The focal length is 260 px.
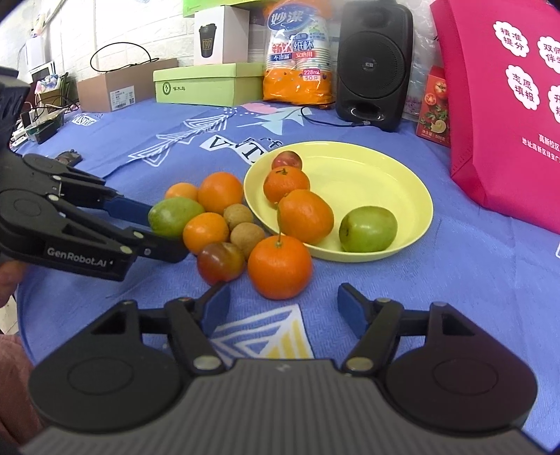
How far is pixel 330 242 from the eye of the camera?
20.9cm

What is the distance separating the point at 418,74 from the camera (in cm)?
42.9

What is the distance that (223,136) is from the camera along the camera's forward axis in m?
0.370

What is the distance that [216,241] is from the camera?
0.177m

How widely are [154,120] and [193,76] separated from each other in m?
0.139

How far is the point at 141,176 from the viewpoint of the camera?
283mm

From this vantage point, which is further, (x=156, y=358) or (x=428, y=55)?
(x=428, y=55)

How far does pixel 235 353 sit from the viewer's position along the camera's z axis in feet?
0.431

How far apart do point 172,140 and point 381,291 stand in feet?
1.186

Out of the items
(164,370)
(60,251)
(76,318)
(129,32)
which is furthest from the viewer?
(129,32)

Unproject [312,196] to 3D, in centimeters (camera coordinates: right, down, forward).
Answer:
(2.3, -2.1, 20.1)

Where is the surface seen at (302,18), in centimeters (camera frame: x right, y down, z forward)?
(4.1, -42.5, 41.5)

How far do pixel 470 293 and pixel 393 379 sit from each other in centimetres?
17.1

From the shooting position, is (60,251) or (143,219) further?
(143,219)

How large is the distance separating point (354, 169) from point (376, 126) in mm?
172

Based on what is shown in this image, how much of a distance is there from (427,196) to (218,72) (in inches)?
18.17

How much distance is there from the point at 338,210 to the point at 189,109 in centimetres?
43.9

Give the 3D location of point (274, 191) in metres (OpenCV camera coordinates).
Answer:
(-0.007, -0.029, 0.231)

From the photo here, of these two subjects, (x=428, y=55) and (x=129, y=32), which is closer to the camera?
(x=428, y=55)

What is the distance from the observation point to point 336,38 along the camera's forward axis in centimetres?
45.5

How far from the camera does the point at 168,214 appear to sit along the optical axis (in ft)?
0.630

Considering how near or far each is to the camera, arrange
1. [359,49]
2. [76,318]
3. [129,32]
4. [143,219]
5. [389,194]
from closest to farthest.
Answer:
[76,318]
[143,219]
[389,194]
[359,49]
[129,32]

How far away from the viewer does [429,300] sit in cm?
16.3
